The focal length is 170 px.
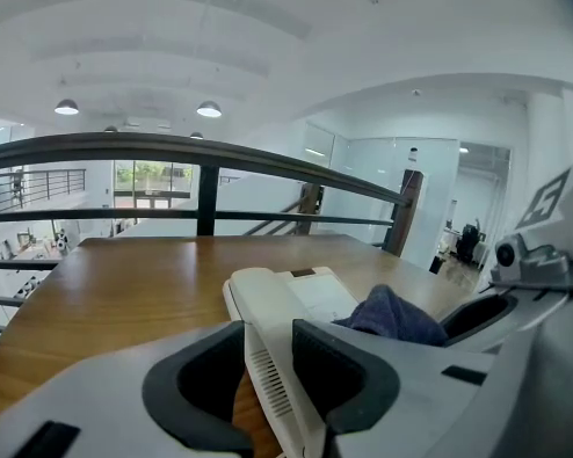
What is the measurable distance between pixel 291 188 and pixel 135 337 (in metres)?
2.78

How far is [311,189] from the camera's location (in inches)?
114.26

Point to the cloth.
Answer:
(394, 317)

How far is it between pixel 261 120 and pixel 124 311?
5.40 m

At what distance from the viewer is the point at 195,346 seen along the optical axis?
66 mm

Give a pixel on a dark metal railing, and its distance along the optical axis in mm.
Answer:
(200,155), 477 mm

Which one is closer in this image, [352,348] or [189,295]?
[352,348]

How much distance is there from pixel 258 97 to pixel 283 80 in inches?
39.30

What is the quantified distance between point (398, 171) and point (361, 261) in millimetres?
4924

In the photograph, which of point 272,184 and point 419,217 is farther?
point 419,217

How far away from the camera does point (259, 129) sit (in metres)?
4.64

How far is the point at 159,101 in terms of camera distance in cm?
404.6

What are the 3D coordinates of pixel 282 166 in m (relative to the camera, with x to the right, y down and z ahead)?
(-0.013, -0.232, 0.631)

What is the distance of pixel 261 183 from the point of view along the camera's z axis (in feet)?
7.97

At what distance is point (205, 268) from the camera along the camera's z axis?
1.153 feet

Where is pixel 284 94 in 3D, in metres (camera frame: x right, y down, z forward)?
(0.005, -3.405, 3.862)

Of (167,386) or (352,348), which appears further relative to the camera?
(352,348)

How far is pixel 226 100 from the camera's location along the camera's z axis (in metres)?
4.77

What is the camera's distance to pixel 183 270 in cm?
32.3
